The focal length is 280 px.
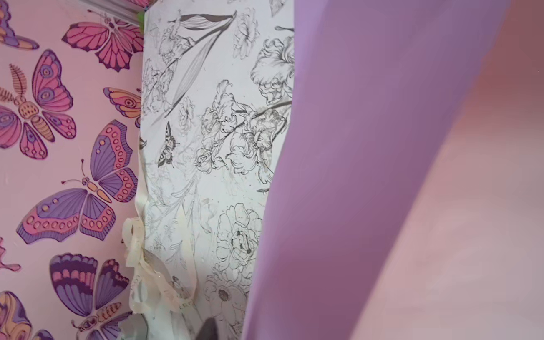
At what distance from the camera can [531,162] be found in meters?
0.20

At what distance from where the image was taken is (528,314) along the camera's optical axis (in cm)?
19.2

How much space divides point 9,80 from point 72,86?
0.10 metres

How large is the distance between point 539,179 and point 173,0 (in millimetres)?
606

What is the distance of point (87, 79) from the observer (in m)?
0.62

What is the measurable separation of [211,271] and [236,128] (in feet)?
0.68

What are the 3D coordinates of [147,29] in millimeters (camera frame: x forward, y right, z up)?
(631, -287, 300)

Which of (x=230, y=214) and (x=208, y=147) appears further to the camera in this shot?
(x=208, y=147)

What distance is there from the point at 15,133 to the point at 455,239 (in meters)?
0.72

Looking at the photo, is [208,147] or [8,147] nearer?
[208,147]

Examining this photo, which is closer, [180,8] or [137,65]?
[180,8]

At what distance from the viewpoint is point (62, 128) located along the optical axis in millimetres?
581

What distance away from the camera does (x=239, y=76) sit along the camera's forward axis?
402mm

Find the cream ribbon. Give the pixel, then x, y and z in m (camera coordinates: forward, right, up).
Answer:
(147, 270), at (0.539, -0.246, -0.184)

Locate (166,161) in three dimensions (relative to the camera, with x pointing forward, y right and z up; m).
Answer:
(0.541, -0.208, 0.016)

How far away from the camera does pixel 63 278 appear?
0.58m

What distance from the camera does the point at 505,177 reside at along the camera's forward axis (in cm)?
20.3

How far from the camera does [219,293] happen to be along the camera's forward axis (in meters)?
0.41
